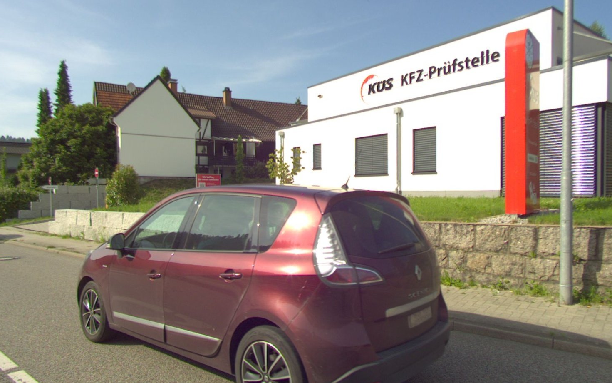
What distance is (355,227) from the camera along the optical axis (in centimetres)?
245

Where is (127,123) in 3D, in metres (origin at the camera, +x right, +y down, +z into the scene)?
(-13.06, -4.87, 30.11)

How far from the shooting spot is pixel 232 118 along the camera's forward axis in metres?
41.2

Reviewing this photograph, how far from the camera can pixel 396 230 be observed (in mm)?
2292

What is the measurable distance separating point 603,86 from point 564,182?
19.9ft

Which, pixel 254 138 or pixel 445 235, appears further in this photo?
pixel 254 138

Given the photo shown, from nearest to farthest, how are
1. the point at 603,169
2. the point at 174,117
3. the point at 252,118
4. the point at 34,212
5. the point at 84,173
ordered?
the point at 603,169, the point at 34,212, the point at 84,173, the point at 174,117, the point at 252,118

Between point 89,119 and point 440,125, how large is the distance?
2652 cm

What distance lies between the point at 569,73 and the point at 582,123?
5819mm

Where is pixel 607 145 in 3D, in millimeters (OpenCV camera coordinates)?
(7187, -1051, 10059)

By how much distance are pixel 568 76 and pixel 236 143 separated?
33.5 meters

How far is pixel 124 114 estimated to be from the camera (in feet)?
98.4

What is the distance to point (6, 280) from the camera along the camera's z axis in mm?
8333

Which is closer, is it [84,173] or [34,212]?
[34,212]

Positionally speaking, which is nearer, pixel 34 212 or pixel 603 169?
pixel 603 169

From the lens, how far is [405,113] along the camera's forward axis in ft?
46.7

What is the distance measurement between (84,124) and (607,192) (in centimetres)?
3202

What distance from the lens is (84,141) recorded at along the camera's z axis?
2933 cm

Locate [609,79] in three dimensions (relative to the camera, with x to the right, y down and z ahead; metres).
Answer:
(7.03, -2.52, 9.81)

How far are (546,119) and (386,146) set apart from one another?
17.5ft

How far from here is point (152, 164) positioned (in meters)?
31.3

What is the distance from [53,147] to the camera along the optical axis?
29.0 m

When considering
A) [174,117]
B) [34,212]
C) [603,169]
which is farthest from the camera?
[174,117]
